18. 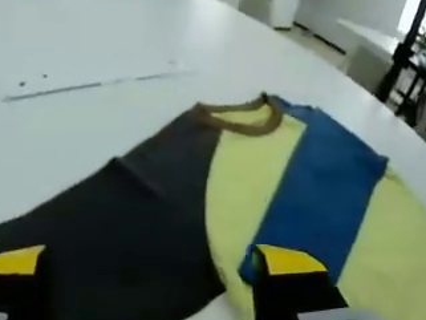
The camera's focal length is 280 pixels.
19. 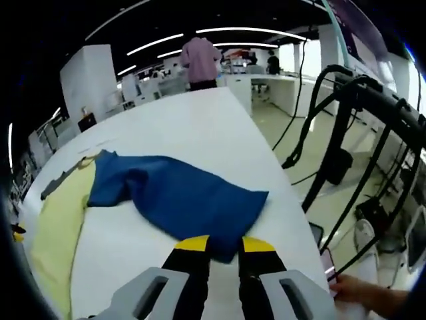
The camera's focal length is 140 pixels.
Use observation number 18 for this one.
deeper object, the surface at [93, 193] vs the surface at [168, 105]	surface at [168, 105]
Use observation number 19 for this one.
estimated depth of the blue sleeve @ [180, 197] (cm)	15.4
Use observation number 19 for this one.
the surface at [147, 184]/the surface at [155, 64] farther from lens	surface at [155, 64]
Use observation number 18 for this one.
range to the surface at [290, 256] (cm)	10.4
